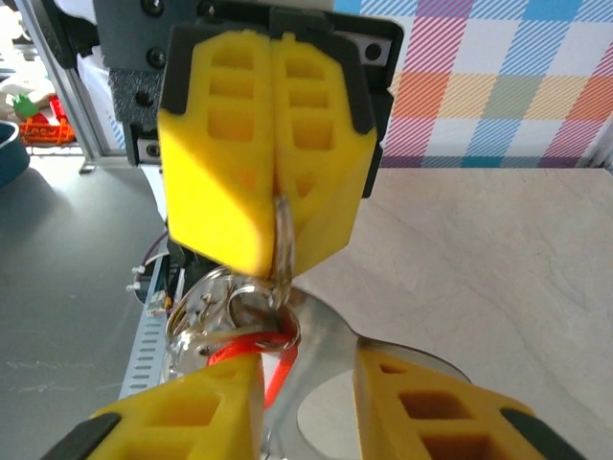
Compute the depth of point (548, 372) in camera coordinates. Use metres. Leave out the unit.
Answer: 0.449
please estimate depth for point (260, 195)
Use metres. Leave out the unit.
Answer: 0.073
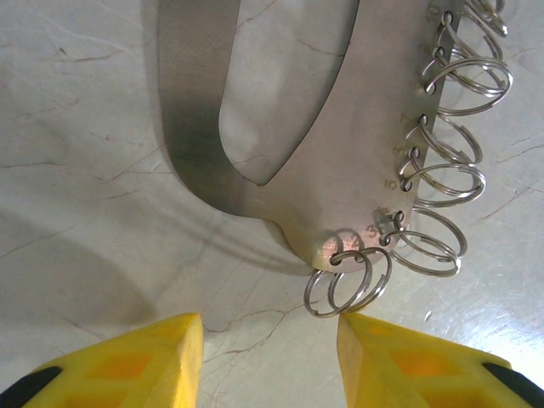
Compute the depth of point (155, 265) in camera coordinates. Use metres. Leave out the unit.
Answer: 0.091
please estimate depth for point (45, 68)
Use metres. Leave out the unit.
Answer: 0.076
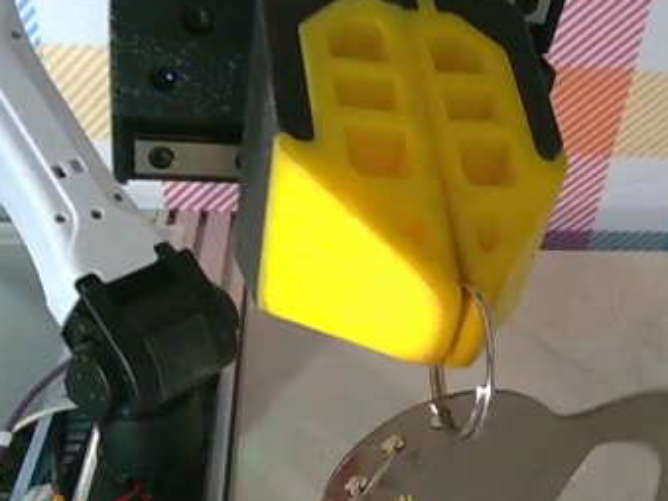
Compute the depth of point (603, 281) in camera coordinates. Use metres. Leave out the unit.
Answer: 0.702
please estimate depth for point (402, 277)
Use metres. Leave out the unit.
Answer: 0.112
